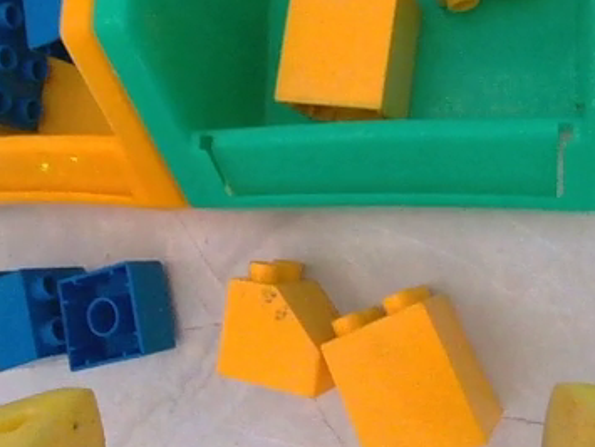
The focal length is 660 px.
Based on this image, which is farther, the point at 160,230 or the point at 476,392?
the point at 160,230

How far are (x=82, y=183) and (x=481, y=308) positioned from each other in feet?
0.42

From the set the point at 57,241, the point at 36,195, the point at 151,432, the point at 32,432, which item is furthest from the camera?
the point at 57,241

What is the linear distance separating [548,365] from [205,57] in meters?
0.13

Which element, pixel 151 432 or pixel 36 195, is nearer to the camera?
pixel 36 195

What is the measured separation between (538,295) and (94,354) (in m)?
0.15

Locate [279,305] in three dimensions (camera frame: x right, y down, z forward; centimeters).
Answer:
(-0.5, 2.3, 18.8)

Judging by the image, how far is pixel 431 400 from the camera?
17.0 centimetres

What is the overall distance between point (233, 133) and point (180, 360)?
3.85 inches

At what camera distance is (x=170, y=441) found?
238 millimetres

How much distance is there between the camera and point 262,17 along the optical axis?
21.6 cm

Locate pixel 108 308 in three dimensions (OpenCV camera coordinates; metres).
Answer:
(-0.065, 0.029, 0.232)

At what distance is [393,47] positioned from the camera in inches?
6.89

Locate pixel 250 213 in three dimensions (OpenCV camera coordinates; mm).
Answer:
(-16, -4, 228)

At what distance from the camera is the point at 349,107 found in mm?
179

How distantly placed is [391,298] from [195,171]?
2.54 inches

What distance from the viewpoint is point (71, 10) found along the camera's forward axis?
0.16 metres

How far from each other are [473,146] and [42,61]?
175 mm

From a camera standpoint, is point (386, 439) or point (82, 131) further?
point (82, 131)

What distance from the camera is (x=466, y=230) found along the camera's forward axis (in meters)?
0.20

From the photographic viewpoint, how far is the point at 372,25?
0.17 meters

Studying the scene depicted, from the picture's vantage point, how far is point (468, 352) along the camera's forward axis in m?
0.19

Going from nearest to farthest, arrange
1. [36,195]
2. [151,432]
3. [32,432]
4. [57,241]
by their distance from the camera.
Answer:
[32,432]
[36,195]
[151,432]
[57,241]
